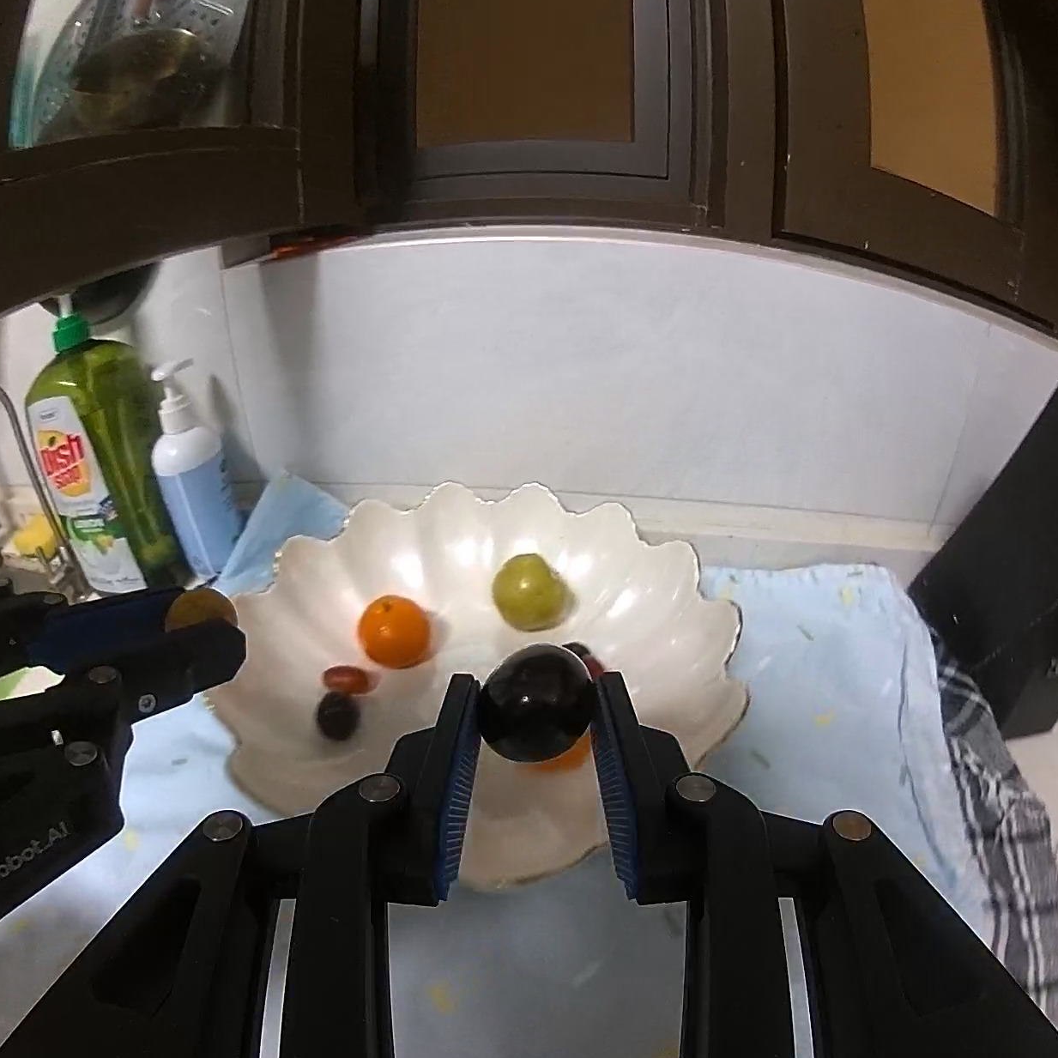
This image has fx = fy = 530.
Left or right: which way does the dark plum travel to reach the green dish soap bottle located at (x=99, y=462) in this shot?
Left
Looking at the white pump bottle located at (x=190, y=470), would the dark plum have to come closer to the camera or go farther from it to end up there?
Farther
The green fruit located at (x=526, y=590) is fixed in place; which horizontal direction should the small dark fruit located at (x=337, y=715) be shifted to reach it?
Right
